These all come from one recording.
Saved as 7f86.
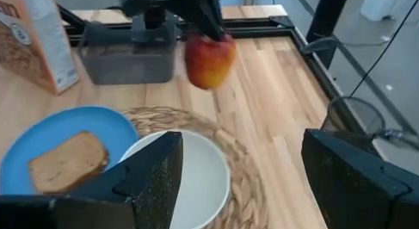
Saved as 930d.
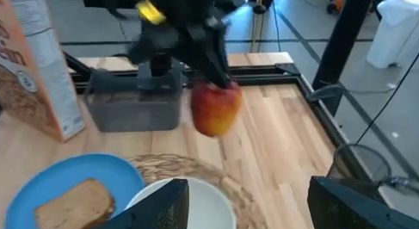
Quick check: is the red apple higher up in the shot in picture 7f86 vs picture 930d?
Yes

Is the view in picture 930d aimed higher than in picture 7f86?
Yes

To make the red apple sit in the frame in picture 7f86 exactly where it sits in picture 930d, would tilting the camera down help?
No

